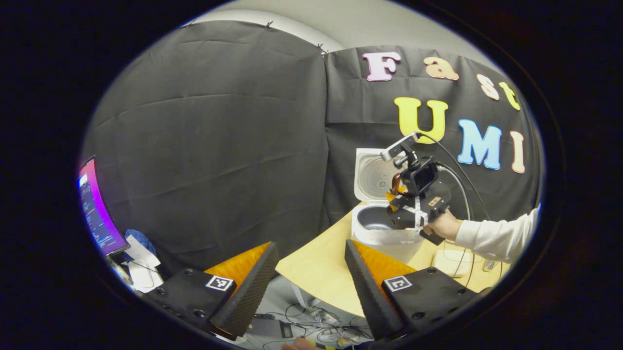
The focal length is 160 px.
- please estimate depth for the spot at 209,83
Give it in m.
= 0.500
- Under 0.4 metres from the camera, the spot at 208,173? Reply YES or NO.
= NO.
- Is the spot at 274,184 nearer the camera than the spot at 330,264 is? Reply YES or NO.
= NO.
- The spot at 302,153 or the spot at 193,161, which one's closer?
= spot at 193,161
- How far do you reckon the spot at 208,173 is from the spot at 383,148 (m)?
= 1.105
